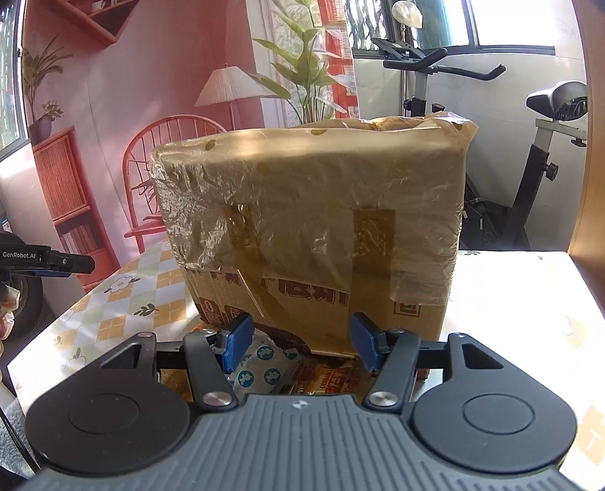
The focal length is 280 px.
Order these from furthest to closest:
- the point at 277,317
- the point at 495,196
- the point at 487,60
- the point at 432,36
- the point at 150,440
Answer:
the point at 432,36 → the point at 495,196 → the point at 487,60 → the point at 277,317 → the point at 150,440

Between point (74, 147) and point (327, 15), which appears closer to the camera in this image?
point (74, 147)

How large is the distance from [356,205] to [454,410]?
14.1 centimetres

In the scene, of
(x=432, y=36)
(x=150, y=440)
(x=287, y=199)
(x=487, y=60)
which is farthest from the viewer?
(x=432, y=36)

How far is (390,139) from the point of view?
0.473ft

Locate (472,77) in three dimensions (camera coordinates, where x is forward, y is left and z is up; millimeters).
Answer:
(880, -743, 742)

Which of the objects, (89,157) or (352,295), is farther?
(89,157)

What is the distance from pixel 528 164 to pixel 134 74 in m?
1.231

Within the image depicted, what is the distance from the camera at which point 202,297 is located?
31.6 cm

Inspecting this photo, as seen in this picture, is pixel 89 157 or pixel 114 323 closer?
pixel 114 323

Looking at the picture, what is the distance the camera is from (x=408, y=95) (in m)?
1.299

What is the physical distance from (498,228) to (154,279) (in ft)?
3.328

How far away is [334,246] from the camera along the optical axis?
19.6 cm

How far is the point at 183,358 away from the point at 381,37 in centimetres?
183.2

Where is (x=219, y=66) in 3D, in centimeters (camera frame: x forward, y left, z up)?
(73.9, 26.1, 58.8)

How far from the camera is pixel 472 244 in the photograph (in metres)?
0.812

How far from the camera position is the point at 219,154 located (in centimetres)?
19.4

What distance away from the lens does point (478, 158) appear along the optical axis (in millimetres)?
1041

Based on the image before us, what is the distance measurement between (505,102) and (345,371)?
1.173m

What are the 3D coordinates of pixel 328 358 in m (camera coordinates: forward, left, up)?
(0.265, -0.028, -0.108)

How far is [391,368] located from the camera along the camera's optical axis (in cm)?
7.0

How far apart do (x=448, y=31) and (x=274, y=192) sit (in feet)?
5.189

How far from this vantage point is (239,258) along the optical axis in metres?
0.246
